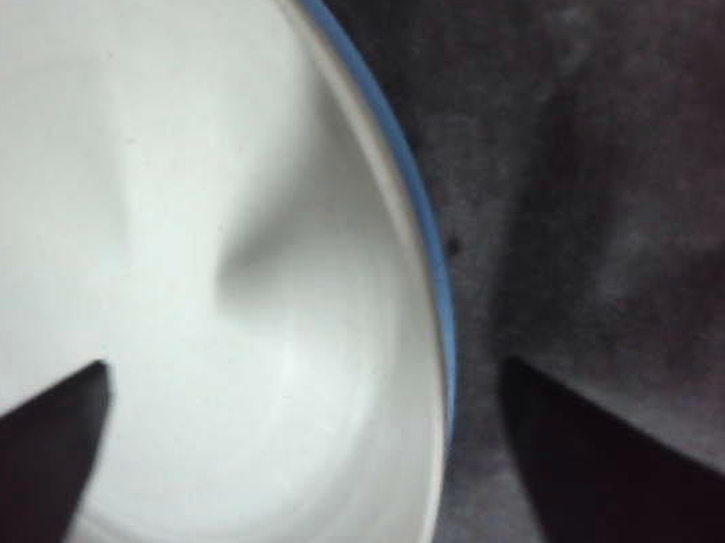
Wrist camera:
<question>The white plate at (64, 180) — left of the gripper or not? Return a boolean.</question>
<answer>true</answer>
<question>Along the approach direction, how far is the white plate at (64, 180) past the fingertips? In meters, please.</question>
<answer>approx. 0.055 m</answer>
<question>Gripper-frame vertical error to the white plate at (64, 180)? In meters, please.</question>
<answer>up 0.025 m</answer>
